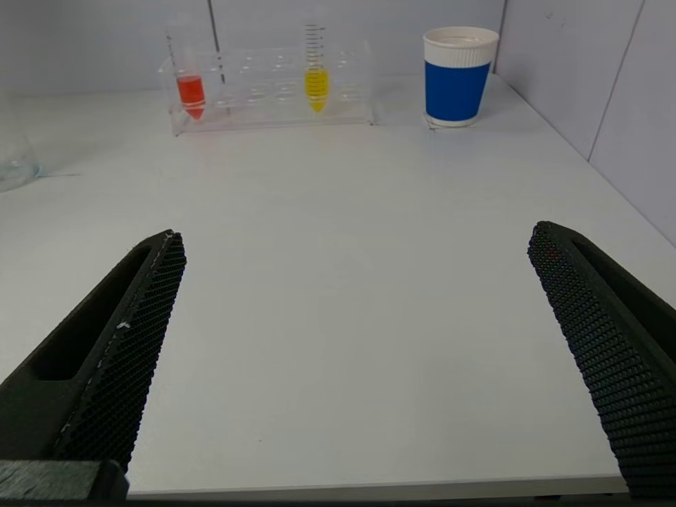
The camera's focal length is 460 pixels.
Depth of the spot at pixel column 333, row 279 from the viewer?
It's roughly 0.329 meters from the lens.
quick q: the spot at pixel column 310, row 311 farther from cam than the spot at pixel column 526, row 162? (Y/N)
N
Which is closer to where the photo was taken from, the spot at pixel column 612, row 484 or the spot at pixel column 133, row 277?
The spot at pixel column 133, row 277, I think.
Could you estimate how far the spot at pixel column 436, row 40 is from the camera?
Its depth is about 0.509 meters.
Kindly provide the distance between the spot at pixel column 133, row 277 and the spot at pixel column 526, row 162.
Close to 0.436 meters.
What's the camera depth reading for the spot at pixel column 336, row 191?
Approximately 0.424 meters.
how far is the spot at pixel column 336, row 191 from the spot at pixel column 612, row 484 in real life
I get 0.295 meters.
